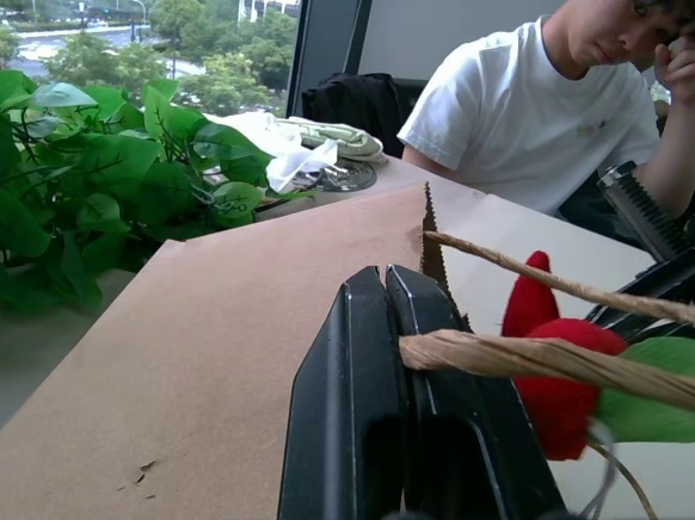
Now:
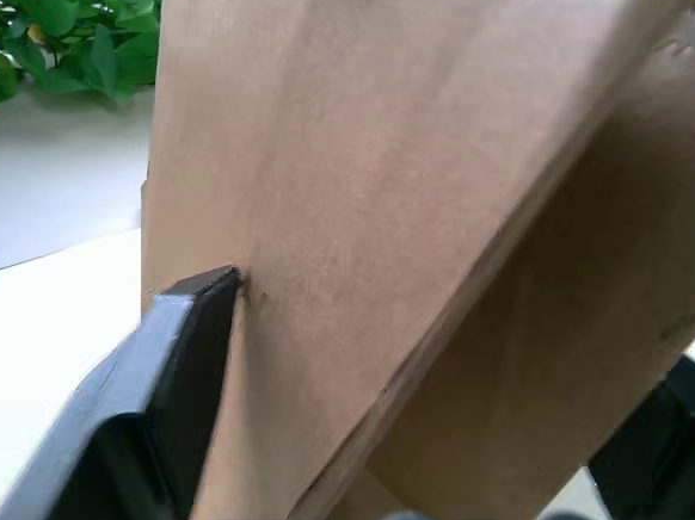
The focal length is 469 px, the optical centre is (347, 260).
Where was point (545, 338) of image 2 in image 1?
out of view
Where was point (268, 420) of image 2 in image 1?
out of view
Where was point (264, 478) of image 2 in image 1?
out of view
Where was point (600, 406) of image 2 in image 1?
out of view
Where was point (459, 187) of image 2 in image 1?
out of view
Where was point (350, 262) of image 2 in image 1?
out of view
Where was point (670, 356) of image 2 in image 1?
on the gripper
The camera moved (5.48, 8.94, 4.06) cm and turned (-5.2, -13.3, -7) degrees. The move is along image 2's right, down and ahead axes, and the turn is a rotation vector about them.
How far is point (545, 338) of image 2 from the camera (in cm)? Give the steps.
Same point in image 1: out of view, so can't triangulate
Estimated depth ≈ 6.8 cm
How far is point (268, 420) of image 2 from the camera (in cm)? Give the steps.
Same point in image 1: out of view, so can't triangulate
Estimated depth ≈ 9.0 cm
